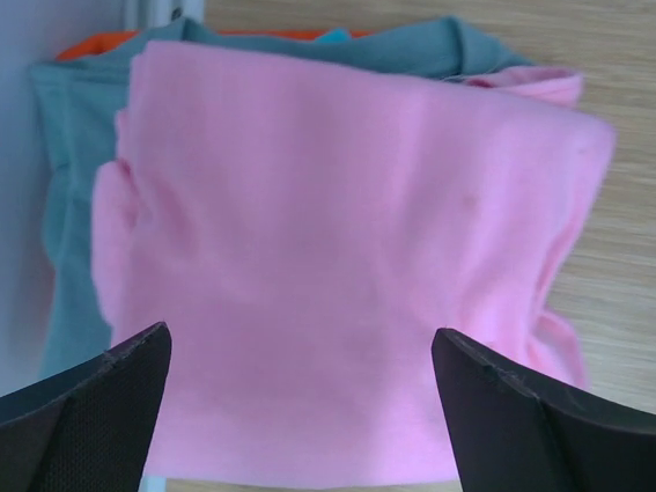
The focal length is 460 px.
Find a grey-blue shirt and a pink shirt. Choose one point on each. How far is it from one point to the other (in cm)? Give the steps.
Grey-blue shirt: pixel (66, 207), depth ≈ 24.0 cm
Pink shirt: pixel (338, 265), depth ≈ 19.9 cm
Difference across the image ≈ 14.6 cm
Depth difference = 24.0 − 19.9 = 4.1 cm
Straight-line distance = √(difference across the image² + depth difference²) = √(14.6² + 4.1²) = 15.2 cm
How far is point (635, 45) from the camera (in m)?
0.240
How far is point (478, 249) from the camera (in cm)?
19.6
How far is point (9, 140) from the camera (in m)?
0.236
